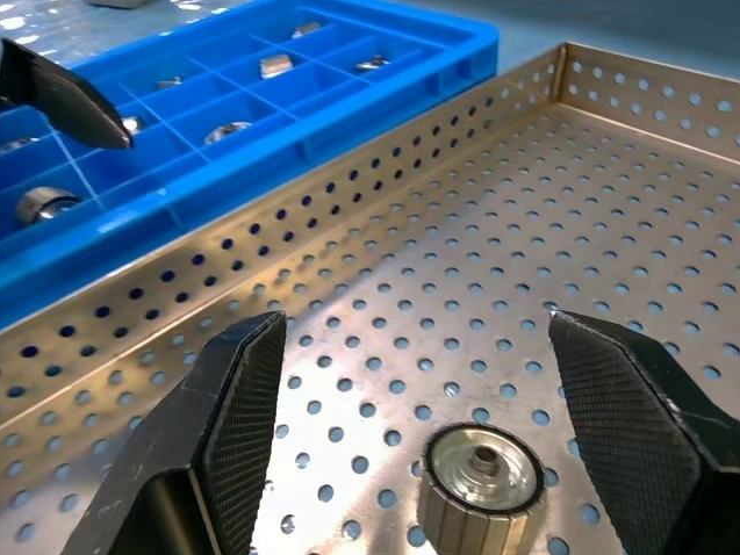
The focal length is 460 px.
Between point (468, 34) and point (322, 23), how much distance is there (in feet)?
0.545

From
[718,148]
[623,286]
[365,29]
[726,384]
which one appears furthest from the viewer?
[365,29]

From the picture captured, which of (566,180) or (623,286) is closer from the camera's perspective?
(623,286)

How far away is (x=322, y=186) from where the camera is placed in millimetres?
234

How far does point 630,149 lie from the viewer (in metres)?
0.275

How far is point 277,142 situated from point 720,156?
244 millimetres

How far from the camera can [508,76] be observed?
0.279 m

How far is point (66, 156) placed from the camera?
292 millimetres

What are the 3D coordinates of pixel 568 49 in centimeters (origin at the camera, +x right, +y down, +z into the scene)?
(13.0, -15.0, 30.0)

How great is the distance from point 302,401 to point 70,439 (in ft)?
0.306

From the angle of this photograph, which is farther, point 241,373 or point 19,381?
point 19,381

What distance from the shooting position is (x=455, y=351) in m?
0.191

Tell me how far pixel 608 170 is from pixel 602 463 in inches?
8.78

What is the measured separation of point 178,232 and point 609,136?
25.7 centimetres

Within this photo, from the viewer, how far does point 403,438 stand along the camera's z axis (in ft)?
0.548

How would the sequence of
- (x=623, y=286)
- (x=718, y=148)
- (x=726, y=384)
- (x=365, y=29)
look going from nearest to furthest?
(x=726, y=384), (x=623, y=286), (x=718, y=148), (x=365, y=29)

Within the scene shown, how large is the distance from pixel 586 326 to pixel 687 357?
4.72 inches

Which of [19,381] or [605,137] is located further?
[605,137]

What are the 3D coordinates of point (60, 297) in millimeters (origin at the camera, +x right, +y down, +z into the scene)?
(-127, 8, 185)

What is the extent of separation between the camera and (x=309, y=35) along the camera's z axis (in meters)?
0.373

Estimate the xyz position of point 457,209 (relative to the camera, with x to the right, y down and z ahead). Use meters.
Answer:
(0.048, -0.037, 0.253)

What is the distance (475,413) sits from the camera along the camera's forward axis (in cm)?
17.0

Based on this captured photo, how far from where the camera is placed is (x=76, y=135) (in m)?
0.204
